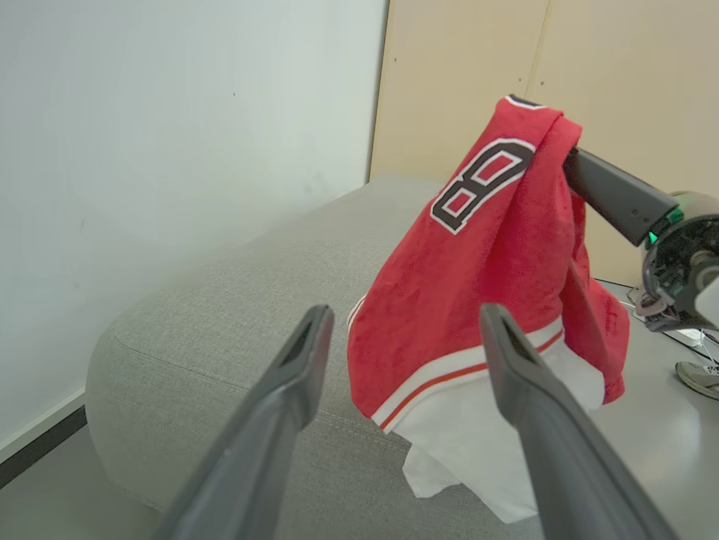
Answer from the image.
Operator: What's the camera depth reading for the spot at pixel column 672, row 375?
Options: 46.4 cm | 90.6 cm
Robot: 90.6 cm
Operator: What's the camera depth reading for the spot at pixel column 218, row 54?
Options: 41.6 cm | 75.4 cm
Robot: 75.4 cm
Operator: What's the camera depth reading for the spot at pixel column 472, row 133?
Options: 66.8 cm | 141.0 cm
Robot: 141.0 cm
